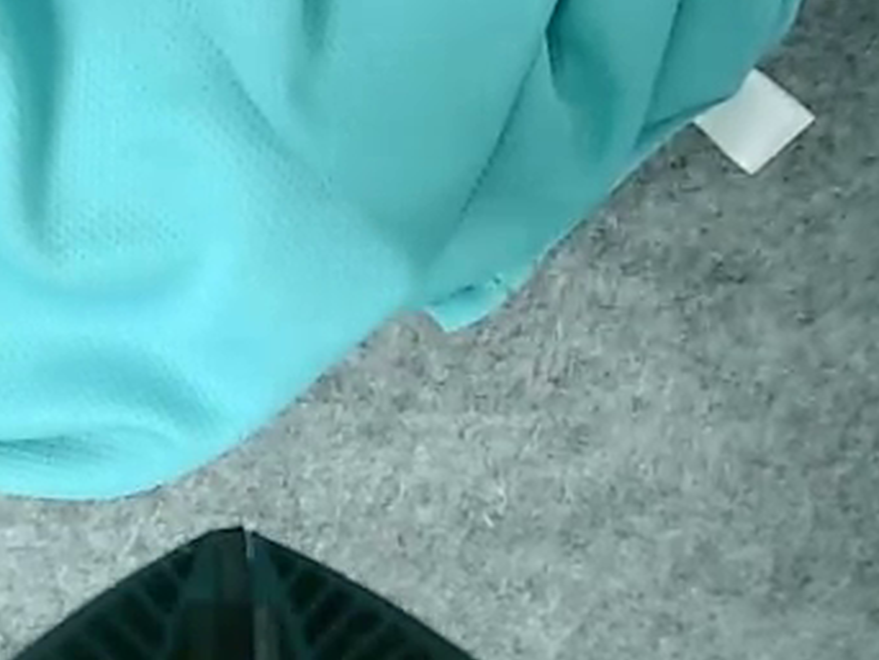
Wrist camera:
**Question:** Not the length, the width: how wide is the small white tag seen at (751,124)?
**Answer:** 1.3 centimeters

